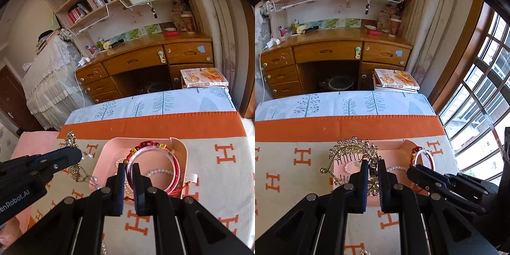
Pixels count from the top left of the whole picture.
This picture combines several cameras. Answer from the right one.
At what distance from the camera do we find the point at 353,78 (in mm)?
1108

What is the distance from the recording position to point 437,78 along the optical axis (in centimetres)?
72.4

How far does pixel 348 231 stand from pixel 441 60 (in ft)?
3.075

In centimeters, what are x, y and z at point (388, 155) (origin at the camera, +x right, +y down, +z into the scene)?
(1.5, 6.5, 27.6)

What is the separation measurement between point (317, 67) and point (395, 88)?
79.6 cm

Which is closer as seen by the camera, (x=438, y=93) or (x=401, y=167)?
(x=401, y=167)

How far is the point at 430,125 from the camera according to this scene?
1.189 ft

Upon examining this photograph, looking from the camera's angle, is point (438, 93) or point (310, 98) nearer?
point (310, 98)

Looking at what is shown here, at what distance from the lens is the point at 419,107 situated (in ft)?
1.322

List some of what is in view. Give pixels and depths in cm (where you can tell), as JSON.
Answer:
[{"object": "gold hair comb", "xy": [349, 151], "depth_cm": 12.3}, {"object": "window", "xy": [489, 88]}, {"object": "wooden desk", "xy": [332, 53], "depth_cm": 65.1}, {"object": "pink tray", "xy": [391, 146], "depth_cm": 26.9}]

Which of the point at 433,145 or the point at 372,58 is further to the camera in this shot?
the point at 372,58

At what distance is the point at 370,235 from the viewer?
16.6cm

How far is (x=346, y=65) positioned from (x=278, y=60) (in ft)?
1.900

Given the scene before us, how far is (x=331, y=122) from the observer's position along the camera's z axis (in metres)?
0.293

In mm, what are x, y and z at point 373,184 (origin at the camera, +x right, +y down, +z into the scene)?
(-9, 63, 123)

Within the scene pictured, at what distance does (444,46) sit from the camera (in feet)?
1.912

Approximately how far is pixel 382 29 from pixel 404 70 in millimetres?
477

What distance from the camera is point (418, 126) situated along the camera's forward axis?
350 millimetres
